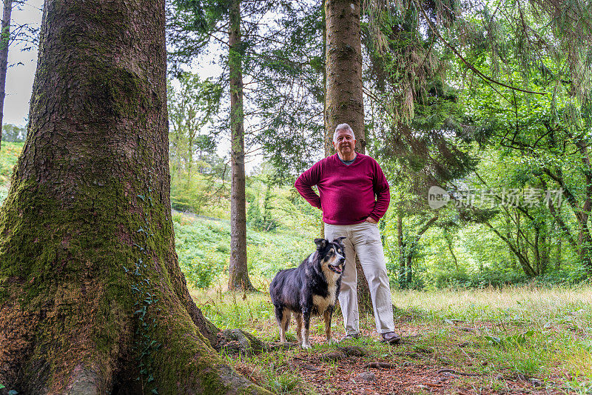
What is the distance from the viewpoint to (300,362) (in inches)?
116

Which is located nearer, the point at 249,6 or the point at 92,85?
the point at 92,85

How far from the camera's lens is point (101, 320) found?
6.66 feet

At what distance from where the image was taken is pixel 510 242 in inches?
610

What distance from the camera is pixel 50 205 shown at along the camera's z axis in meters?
2.15

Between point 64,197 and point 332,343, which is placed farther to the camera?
point 332,343

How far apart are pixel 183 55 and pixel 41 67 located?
802 centimetres

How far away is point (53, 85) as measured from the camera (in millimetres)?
2330

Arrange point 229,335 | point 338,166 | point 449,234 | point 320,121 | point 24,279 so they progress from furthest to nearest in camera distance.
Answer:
point 449,234
point 320,121
point 338,166
point 229,335
point 24,279

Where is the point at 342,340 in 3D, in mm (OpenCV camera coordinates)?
(507, 1567, 3750)

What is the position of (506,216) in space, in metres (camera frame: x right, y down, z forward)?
(9.52, 0.84, 15.46)

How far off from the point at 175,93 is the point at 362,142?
49.7 feet

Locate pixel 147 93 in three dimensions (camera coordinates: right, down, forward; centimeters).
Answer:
(-114, -80, 262)

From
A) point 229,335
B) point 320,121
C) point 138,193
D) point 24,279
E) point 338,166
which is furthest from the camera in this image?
point 320,121

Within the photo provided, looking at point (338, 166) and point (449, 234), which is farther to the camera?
point (449, 234)

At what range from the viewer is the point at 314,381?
251 centimetres

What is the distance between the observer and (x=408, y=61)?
6.00 meters

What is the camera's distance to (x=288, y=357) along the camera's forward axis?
3.03 metres

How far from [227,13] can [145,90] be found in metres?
7.97

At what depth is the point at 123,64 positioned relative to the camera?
2480mm

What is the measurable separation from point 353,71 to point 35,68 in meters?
3.95

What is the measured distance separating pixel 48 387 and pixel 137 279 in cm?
70

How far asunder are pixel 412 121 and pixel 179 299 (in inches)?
323
